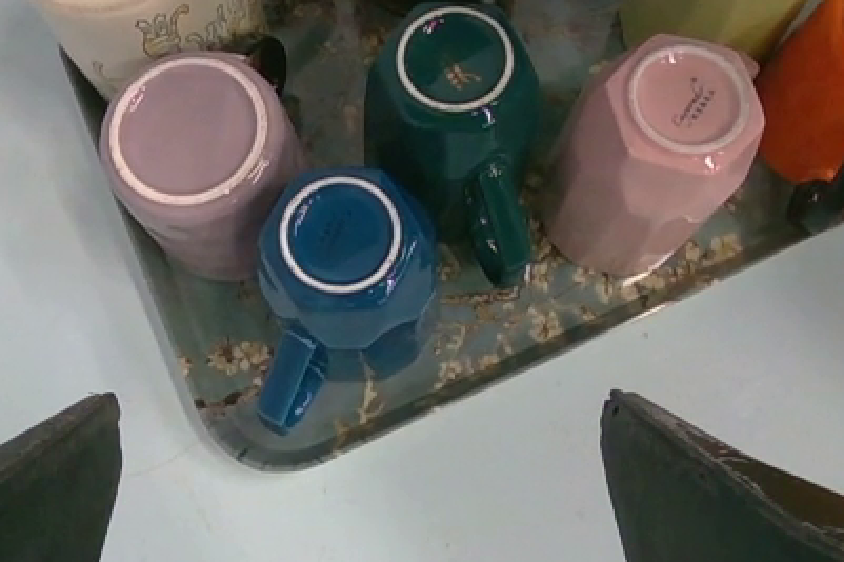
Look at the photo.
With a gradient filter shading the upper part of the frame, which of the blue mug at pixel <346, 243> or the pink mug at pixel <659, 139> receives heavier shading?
the pink mug
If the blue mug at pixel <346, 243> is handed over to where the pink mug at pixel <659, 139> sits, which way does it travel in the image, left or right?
right
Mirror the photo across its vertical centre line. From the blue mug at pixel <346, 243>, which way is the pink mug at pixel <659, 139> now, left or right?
left
